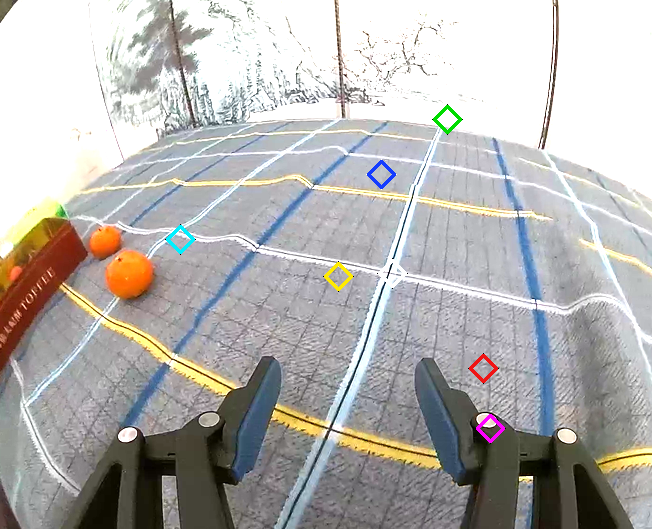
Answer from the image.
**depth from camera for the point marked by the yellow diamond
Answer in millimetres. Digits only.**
191

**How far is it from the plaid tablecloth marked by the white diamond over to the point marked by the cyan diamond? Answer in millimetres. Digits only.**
194

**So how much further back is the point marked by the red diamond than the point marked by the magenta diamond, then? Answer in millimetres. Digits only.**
66

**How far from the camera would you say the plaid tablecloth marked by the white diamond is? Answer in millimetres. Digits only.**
189

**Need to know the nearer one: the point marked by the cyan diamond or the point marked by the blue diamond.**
point marked by the cyan diamond

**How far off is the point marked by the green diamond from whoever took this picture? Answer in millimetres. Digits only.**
570

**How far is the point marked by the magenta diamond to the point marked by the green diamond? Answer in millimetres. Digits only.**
677

